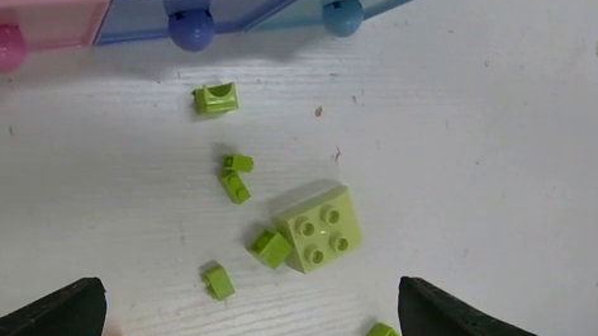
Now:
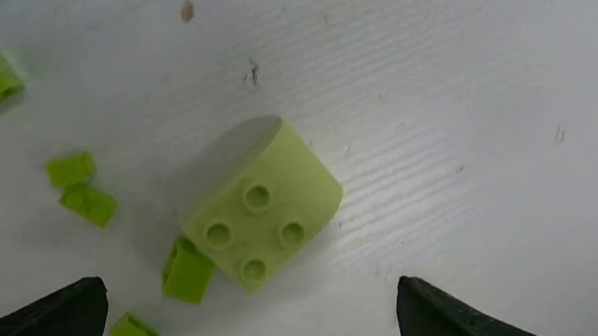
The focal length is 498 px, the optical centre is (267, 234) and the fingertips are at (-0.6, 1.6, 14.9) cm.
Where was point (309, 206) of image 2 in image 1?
[353, 233]
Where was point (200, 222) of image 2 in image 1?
[301, 219]
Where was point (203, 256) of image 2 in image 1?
[291, 240]
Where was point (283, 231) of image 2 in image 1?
[338, 241]
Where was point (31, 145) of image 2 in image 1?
[213, 142]
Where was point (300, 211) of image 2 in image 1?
[349, 234]
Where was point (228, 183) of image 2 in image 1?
[318, 204]
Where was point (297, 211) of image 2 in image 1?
[347, 233]
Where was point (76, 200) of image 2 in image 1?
[235, 182]
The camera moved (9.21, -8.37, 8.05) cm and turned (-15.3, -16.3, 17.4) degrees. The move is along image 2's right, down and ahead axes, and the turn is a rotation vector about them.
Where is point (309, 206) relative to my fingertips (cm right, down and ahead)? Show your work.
In image 1: (353, 233)
Lens distortion: small
With the camera's turn undone = (353, 233) rotated by (15.3, 16.3, -17.4) degrees = (490, 37)
Shift in x = 490 − 309 = 181 px
Pixels from centre = 490 − 267 = 223 px
Depth = (focal length × move right − pixels from centre × move ahead) / shift = (498 × 9.21 − 223 × 8.05) / 181 = (4586.58 − 1795.15) / 181 = 2791.43 / 181 = 15.4 cm
Right of the camera = (x − centre x) × depth / focal length = (309 − 267) × 15.4 / 498 = 1.3 cm
Down from the camera = (y − centre y) × depth / focal length = (206 − 234) × 15.4 / 498 = -0.9 cm
From the fingertips = (right, down, depth) − fingertips = (1.3, -0.9, 15.4) − (-0.6, 1.6, 14.9) = (1.9, -2.5, 0.5) cm
Would the fingertips close on that exact spot? no
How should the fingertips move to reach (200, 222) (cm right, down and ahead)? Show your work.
In image 1: (301, 219)
Lens distortion: small
With the camera's turn undone = (301, 219) rotated by (15.3, 16.3, -17.4) degrees = (426, 43)
Shift in x = 426 − 200 = 226 px
Pixels from centre = 426 − 267 = 159 px
Depth = (focal length × move right − pixels from centre × move ahead) / shift = (498 × 9.21 − 159 × 8.05) / 226 = (4586.58 − 1279.95) / 226 = 3306.63 / 226 = 14.6 cm
Right of the camera = (x − centre x) × depth / focal length = (200 − 267) × 14.6 / 498 = -2.0 cm
Down from the camera = (y − centre y) × depth / focal length = (222 − 234) × 14.6 / 498 = -0.4 cm
From the fingertips = (right, down, depth) − fingertips = (-2.0, -0.4, 14.6) − (-0.6, 1.6, 14.9) = (-1.4, -2.0, -0.3) cm
Would the fingertips close on that exact spot? maybe
